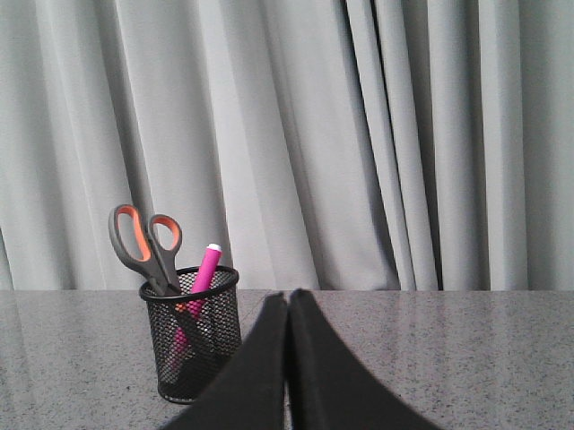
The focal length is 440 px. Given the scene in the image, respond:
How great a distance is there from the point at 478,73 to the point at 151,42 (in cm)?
45.6

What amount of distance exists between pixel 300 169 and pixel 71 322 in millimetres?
381

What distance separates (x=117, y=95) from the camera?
70.8 centimetres

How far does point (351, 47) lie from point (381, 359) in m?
0.395

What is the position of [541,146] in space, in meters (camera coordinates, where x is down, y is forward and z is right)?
(-0.076, 0.569, 0.322)

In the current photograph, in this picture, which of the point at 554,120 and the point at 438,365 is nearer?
the point at 438,365

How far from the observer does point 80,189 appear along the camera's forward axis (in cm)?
76.4

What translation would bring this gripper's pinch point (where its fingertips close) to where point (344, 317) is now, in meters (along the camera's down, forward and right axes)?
(0.103, 0.412, 0.065)

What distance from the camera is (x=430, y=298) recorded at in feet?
1.832

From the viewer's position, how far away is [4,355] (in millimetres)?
516

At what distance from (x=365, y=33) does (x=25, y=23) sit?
568mm

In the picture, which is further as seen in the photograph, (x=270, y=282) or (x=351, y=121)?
(x=270, y=282)

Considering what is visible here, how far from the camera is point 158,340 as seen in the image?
1.272 feet

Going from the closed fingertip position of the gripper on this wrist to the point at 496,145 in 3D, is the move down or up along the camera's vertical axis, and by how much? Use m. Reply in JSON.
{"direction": "up", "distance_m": 0.107}

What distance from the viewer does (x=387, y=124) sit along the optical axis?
58.8cm

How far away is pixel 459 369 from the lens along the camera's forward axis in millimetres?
390

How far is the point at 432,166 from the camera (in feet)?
1.961

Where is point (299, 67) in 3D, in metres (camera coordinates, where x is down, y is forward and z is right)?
(-0.198, 0.629, 0.012)

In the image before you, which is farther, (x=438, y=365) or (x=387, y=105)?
(x=387, y=105)

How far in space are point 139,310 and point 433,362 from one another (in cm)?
40.8

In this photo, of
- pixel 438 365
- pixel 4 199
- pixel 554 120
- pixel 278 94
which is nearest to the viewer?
pixel 438 365

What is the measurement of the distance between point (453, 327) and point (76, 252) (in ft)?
2.106

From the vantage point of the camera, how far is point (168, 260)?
43.2 centimetres

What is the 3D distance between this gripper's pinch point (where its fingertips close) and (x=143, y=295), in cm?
29.7

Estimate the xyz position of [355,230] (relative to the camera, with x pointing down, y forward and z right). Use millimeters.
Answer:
(36, 638, 95)

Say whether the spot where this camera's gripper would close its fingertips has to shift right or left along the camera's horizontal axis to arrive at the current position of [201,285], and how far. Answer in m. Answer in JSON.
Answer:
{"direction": "left", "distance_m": 0.087}

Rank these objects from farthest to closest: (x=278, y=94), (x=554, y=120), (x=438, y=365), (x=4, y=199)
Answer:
(x=4, y=199)
(x=278, y=94)
(x=554, y=120)
(x=438, y=365)
